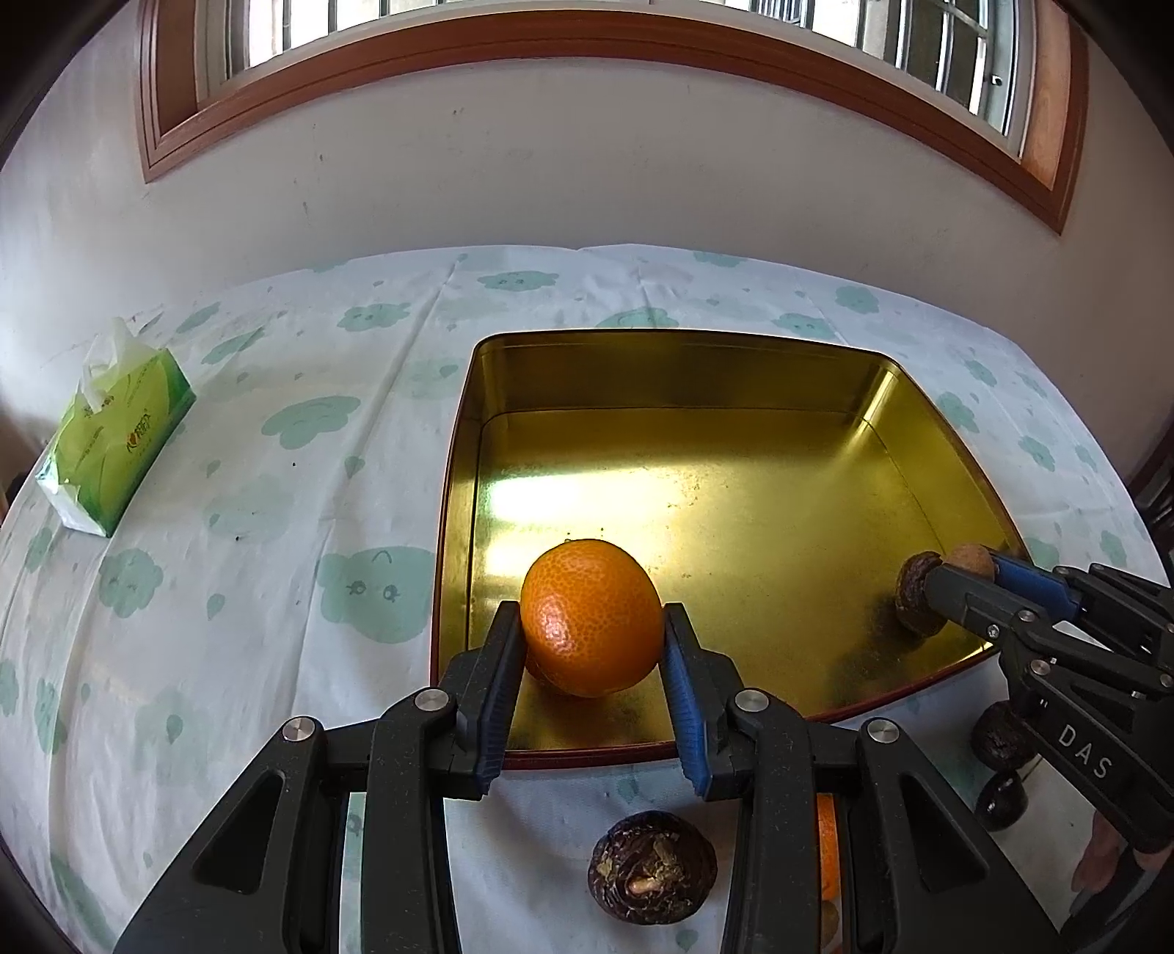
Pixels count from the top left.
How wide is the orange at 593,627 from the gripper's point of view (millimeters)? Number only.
33
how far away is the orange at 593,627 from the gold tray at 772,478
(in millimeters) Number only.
153
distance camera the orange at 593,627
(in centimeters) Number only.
9.8
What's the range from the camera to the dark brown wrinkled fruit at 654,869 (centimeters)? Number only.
8.9
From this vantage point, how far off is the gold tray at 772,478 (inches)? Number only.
8.4
